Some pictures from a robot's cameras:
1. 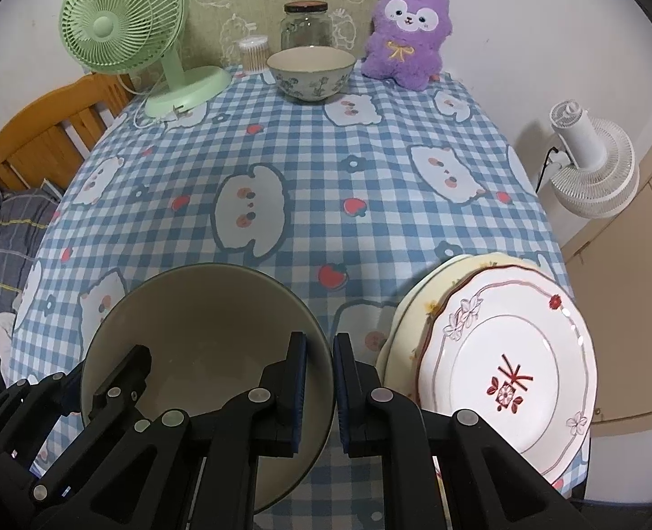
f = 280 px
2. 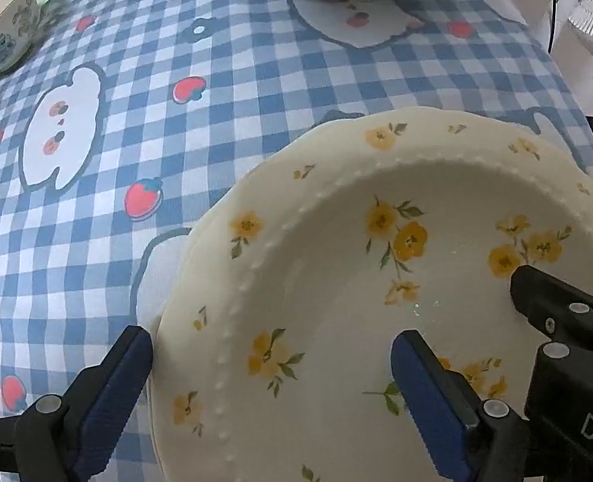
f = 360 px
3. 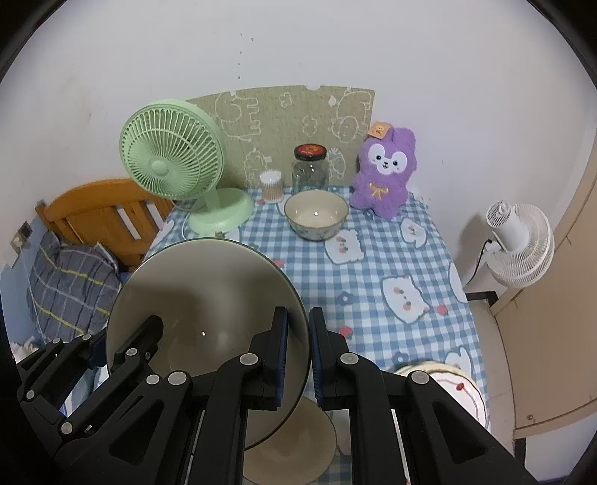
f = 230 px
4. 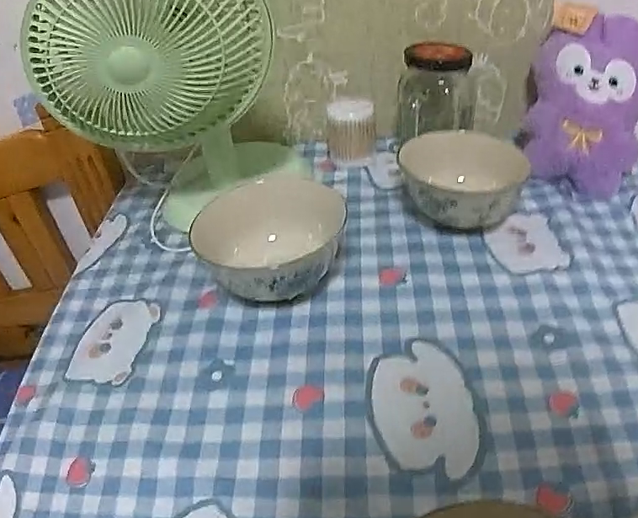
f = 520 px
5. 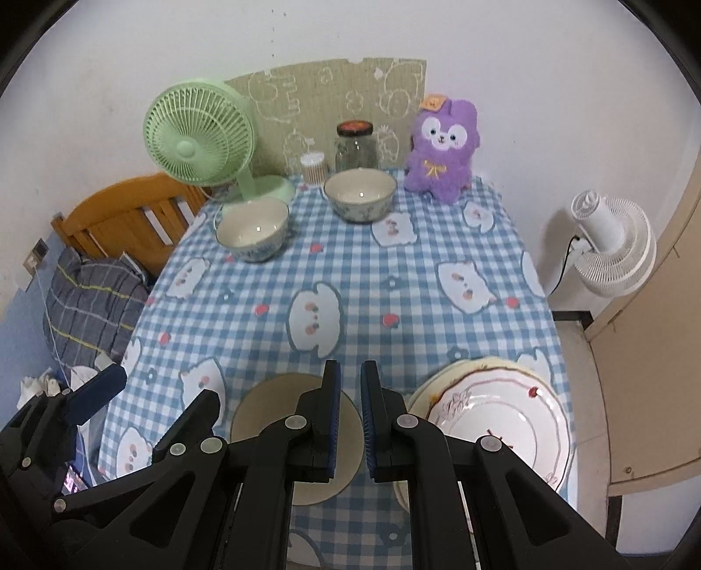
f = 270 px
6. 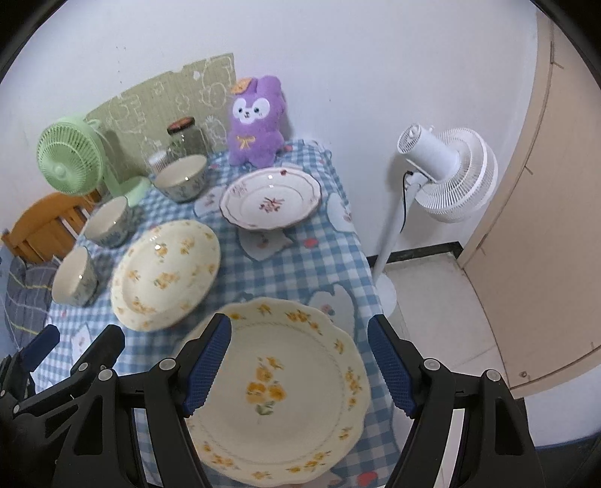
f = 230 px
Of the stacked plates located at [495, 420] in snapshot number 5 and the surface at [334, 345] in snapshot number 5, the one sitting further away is the surface at [334, 345] in snapshot number 5.
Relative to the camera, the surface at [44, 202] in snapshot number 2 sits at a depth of 19.0 centimeters.
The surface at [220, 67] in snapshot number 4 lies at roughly 38.6 centimeters from the camera.
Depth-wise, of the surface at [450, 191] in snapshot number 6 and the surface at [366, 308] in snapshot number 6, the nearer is the surface at [366, 308] in snapshot number 6.
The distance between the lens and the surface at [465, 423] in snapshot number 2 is 7.0 centimeters.
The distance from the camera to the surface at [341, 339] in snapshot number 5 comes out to 34.8 centimeters.
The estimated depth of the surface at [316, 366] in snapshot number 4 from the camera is 38.0 centimeters.
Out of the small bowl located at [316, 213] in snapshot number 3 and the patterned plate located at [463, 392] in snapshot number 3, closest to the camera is the patterned plate.
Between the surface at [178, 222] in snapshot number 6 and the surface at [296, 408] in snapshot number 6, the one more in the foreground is the surface at [296, 408] in snapshot number 6.
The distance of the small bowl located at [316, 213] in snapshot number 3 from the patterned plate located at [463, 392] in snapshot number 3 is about 43.6 centimeters.
